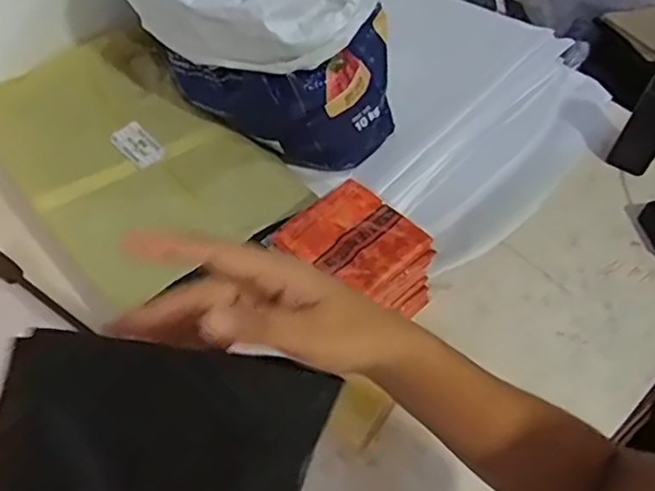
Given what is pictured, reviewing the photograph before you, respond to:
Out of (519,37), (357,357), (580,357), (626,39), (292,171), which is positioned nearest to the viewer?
(357,357)

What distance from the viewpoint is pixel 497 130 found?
1.121m

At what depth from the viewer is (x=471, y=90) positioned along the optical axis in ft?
3.759

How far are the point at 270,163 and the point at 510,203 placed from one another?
314mm

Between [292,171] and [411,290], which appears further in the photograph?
[292,171]

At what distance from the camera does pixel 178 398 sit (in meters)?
0.313

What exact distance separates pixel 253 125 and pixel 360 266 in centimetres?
25.1

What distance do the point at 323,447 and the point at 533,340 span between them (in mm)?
277

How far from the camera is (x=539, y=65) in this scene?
0.985 meters

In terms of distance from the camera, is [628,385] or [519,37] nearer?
[628,385]

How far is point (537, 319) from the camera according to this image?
2.365ft

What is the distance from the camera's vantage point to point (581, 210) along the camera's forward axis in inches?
31.97

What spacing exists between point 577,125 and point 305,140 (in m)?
0.413

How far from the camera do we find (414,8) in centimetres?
110.0

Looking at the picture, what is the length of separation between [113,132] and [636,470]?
0.666 meters

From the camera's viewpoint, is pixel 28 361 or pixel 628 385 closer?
pixel 28 361

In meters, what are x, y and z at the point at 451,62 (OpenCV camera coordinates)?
(0.226, -0.334, 1.128)

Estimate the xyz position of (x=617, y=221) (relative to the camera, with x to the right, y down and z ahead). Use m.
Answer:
(0.382, -0.031, 0.811)

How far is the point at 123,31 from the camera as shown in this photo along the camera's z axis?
2.755ft

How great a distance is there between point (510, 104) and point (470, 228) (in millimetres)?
363

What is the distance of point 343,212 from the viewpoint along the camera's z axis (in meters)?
0.669

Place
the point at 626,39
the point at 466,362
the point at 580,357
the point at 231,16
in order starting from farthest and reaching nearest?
1. the point at 626,39
2. the point at 580,357
3. the point at 231,16
4. the point at 466,362

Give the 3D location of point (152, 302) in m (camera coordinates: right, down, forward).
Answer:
(-0.084, 0.028, 0.300)
